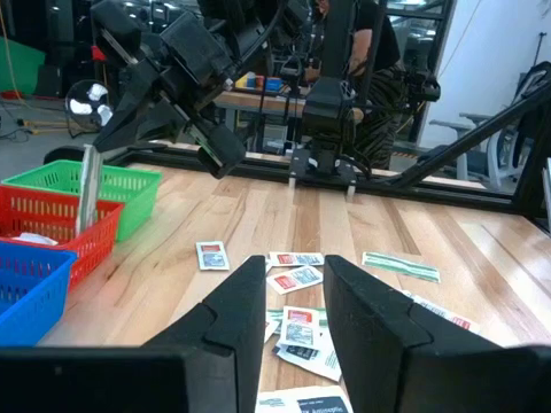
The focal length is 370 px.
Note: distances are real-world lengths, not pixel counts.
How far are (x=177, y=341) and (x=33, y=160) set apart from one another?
12.252 feet

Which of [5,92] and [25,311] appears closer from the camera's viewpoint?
[25,311]

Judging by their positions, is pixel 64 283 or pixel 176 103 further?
pixel 176 103

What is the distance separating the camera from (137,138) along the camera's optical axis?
351 millimetres

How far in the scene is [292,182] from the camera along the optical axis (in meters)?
0.674

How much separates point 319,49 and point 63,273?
0.531 meters

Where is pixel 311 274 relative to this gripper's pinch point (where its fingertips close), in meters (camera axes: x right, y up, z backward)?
(0.033, -0.055, -0.300)

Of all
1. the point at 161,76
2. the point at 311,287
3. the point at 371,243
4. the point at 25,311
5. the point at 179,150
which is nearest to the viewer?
the point at 25,311

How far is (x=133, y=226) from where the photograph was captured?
449 millimetres

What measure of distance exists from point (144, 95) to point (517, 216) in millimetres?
648

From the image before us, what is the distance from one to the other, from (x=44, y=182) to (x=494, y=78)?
13.482 ft

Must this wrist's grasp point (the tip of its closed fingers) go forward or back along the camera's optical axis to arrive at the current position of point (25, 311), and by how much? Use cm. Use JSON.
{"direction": "forward", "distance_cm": 13.2}

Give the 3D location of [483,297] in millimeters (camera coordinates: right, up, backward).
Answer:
(225, -99, -406)

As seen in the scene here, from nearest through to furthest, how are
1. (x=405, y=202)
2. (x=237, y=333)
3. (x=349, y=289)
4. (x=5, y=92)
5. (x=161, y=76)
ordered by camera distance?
(x=237, y=333), (x=349, y=289), (x=161, y=76), (x=405, y=202), (x=5, y=92)

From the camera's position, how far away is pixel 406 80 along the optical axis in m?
1.943

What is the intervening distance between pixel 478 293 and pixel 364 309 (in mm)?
404

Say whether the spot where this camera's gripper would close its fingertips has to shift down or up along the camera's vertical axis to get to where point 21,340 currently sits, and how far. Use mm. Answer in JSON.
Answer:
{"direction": "down", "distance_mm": 73}

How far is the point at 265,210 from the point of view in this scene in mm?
564

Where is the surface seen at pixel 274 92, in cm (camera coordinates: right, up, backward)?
(-0.4, 56.3, -184.0)

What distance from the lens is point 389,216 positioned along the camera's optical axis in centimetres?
59.8

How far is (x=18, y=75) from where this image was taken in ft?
13.826

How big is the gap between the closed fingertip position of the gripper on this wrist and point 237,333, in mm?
49

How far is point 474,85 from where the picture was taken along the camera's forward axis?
11.898 ft

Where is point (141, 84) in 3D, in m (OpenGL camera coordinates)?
(-0.120, 0.110, -0.330)

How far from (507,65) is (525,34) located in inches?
11.38

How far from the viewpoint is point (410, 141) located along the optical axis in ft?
12.252

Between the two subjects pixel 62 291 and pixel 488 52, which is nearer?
pixel 62 291
